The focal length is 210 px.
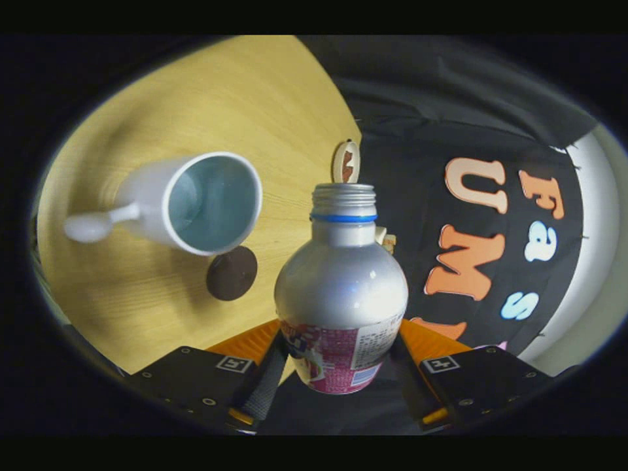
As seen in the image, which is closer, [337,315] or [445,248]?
[337,315]

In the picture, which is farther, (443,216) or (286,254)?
(443,216)

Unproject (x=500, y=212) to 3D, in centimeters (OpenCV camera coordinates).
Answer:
(82.6, -12.7, 65.4)

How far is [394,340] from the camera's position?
108 millimetres

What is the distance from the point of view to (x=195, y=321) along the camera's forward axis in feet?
0.715

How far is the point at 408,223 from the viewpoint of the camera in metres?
0.828

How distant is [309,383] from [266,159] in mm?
340

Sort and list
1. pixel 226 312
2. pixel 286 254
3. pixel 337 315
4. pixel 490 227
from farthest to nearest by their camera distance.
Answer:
1. pixel 490 227
2. pixel 286 254
3. pixel 226 312
4. pixel 337 315

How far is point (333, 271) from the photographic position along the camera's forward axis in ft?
0.291

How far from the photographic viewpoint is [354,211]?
0.295ft

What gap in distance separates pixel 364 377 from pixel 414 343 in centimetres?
4.5

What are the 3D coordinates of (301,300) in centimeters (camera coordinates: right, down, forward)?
(-0.6, 3.3, 8.9)

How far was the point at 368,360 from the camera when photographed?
9.5cm

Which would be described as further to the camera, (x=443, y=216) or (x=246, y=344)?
(x=443, y=216)

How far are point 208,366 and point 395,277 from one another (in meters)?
0.101

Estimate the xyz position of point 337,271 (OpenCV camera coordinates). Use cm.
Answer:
(1.0, 1.8, 8.8)

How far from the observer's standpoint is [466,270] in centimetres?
69.6

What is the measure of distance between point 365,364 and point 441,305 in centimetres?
82.7

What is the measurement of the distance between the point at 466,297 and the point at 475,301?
0.053 metres

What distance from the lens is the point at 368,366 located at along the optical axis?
0.099 meters

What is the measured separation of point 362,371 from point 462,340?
91.7 centimetres

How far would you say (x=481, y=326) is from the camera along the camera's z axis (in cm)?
60.8

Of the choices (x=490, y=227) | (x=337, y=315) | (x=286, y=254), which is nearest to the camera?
(x=337, y=315)
